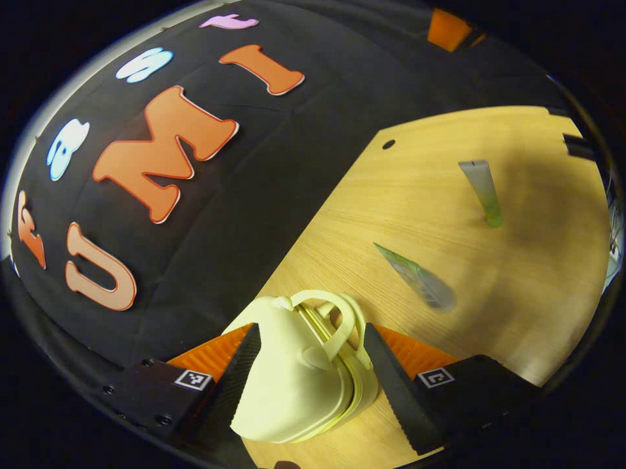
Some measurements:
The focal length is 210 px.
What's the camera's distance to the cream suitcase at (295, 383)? Maybe 17.7cm.
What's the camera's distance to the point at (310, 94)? Maybe 46.2cm.
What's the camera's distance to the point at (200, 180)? Maybe 50.0cm.
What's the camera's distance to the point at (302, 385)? Maybe 17.5cm.
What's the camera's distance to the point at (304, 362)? Maybe 20.0cm.
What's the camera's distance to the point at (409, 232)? Maybe 32.7cm.
